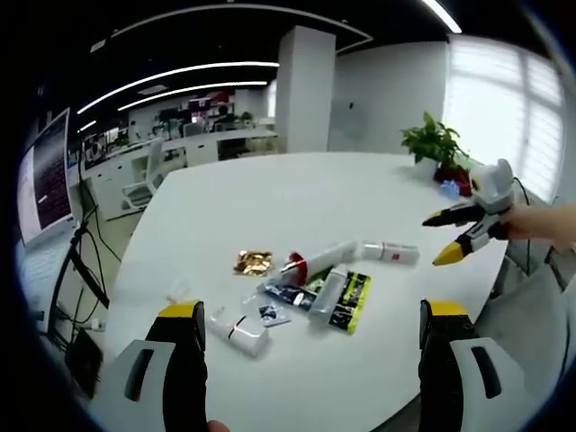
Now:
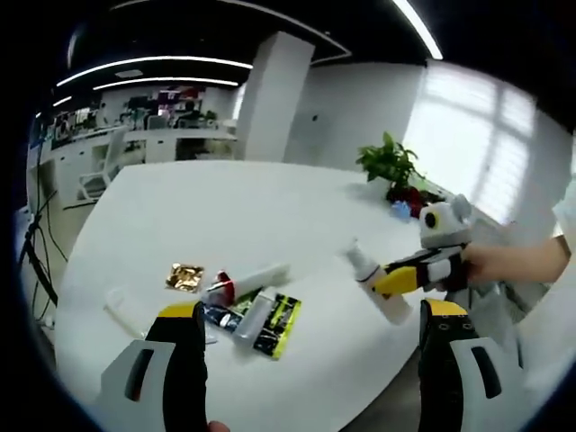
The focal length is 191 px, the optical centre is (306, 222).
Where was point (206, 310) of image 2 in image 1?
[278, 292]
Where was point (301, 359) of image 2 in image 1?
[374, 332]
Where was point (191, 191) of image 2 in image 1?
[245, 185]
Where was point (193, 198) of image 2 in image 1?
[248, 191]
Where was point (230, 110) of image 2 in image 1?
[265, 108]
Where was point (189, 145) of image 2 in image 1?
[230, 146]
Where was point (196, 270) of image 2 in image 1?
[264, 255]
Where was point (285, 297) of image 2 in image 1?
[355, 274]
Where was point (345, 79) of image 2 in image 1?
[372, 64]
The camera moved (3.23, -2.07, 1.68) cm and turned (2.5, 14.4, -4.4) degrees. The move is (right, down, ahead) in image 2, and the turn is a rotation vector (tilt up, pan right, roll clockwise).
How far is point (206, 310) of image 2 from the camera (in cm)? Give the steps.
Same point in image 1: (278, 292)
Lens distortion: too large to triangulate
Estimated depth: about 23.5 cm
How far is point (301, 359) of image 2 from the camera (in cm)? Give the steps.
Same point in image 1: (374, 332)
Lens distortion: too large to triangulate
Estimated depth: about 21.5 cm
